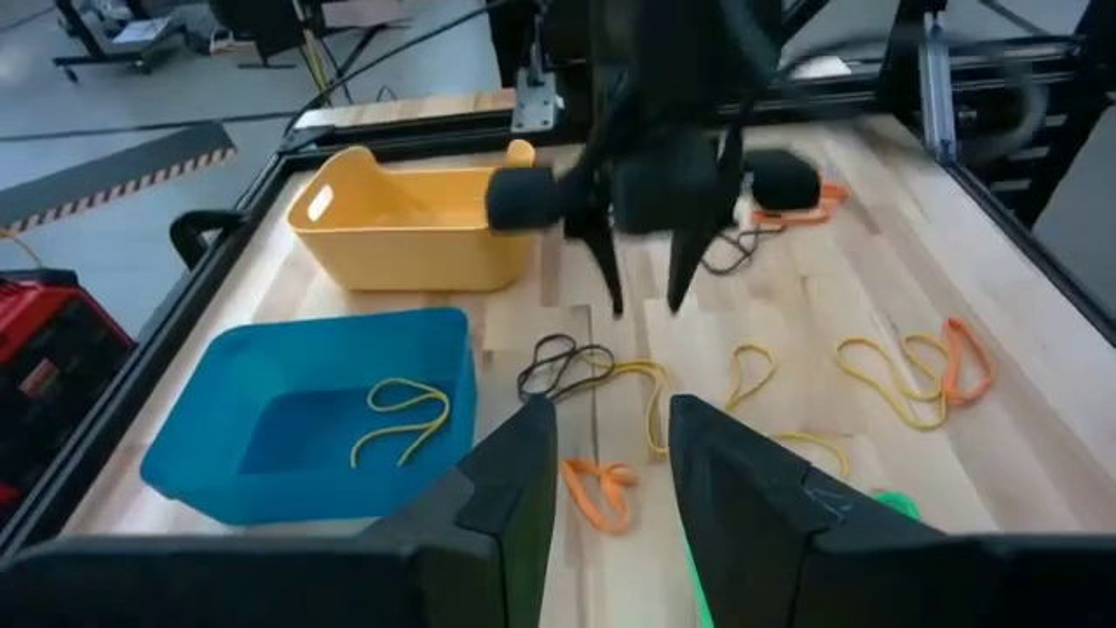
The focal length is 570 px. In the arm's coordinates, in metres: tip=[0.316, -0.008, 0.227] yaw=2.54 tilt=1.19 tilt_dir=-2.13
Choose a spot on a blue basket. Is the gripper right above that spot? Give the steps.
Blue basket: pixel (210, 436)
Spot straight below the gripper: below the picture
Gap right in the picture ≈ -0.268 m
Gap up in the picture ≈ 0.155 m
Picture right, in the arm's axes = (cos(yaw), sin(yaw)) = (cos(2.54), sin(2.54)) = (-0.824, 0.566)
Picture up, in the arm's axes = (-sin(yaw), cos(yaw)) = (-0.566, -0.824)
Move = gap right × picture right + gap up × picture up = -0.268 × (-0.824, 0.566) + 0.155 × (-0.566, -0.824) = (0.133, -0.279) m
New position = tip + move = (0.316, -0.008) + (0.133, -0.279) = (0.449, -0.287) m
Distance to move = √(0.133² + (-0.279)²) = 0.309 m
Lined up (within 0.02 m)? 0.309 ≥ 0.02, so no
